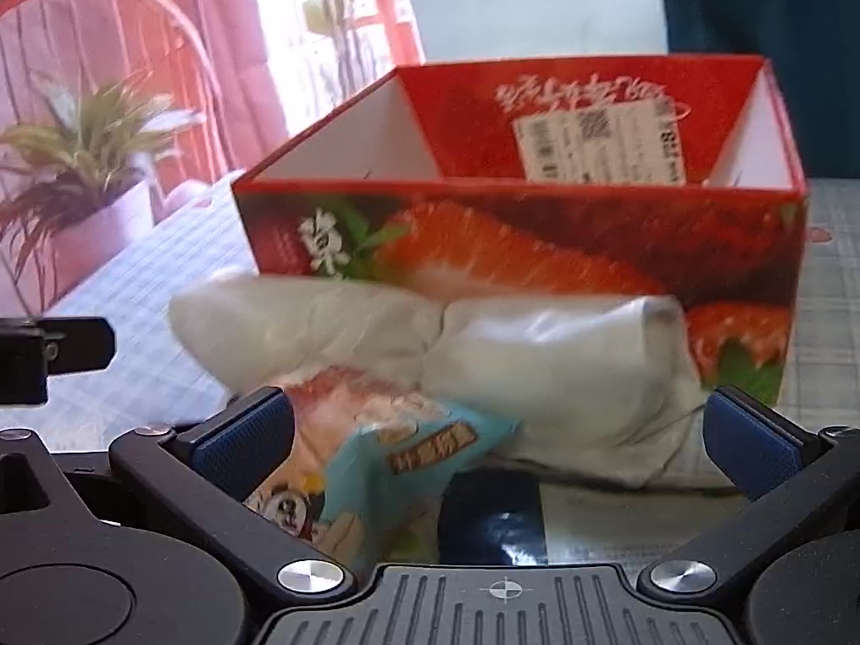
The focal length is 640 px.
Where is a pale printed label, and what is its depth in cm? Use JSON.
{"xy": [624, 141], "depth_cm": 48.9}
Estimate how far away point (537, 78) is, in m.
0.49
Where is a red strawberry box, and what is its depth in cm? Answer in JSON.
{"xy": [402, 202], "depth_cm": 30.9}
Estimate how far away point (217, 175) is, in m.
0.76
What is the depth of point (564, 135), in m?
0.50
